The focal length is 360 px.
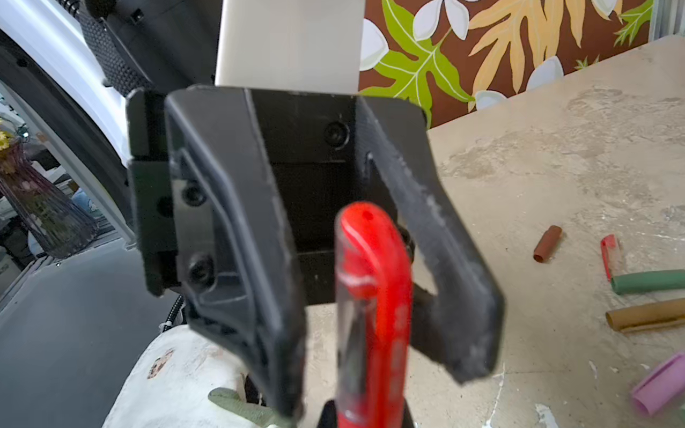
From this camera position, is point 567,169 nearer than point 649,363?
No

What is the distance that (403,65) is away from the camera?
2.014 feet

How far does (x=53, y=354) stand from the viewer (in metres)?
0.520

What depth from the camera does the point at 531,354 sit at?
285mm

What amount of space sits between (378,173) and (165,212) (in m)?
0.068

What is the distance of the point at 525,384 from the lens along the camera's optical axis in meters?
0.270

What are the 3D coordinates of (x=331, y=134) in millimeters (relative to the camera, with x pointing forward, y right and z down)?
(117, -3, -24)

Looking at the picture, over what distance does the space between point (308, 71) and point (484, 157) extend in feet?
1.447

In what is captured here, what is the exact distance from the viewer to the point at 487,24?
23.38 inches

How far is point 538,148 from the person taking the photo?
18.92 inches

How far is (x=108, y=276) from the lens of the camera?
24.91 inches

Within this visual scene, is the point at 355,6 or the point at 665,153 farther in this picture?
the point at 665,153

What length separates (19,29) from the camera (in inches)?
9.36

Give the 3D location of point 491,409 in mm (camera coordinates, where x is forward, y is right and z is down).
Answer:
(267, 113, 137)

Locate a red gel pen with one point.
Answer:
(373, 318)

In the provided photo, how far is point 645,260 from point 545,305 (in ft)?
0.312

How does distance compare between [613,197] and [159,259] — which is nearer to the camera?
[159,259]

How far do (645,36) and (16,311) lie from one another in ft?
3.965
